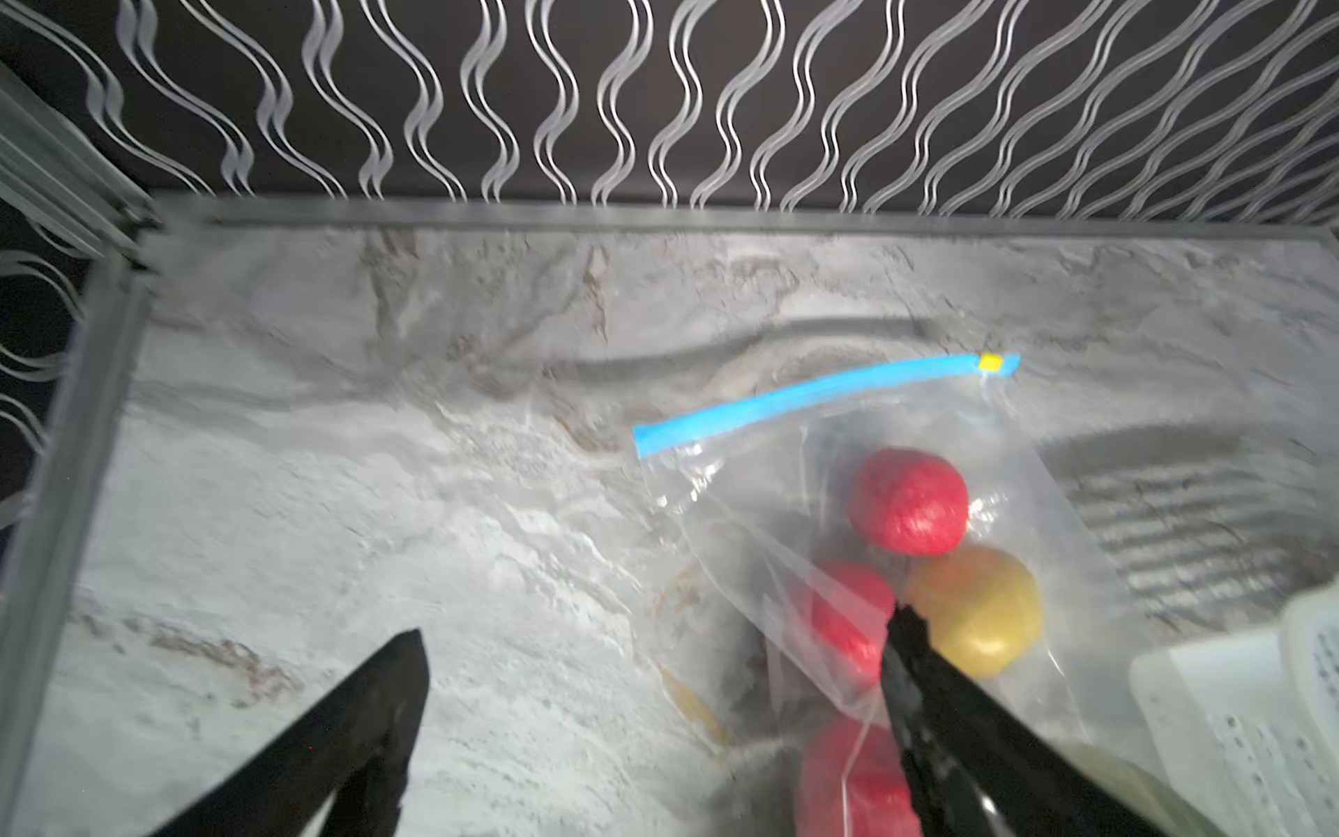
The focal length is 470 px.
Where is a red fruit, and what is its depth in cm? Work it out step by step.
Pixel: (909, 492)
Opposite edges: (900, 551), (917, 450)
Apparent span = √((917 - 900)² + (551 - 450)²) = 102 px
Physical span ≈ 5.2 cm
Depth = focal length × physical span / apparent span = 470 × 5.2 / 102 = 24.0 cm
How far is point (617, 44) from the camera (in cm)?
27.8
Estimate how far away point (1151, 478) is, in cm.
35.5
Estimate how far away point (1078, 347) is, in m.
0.389
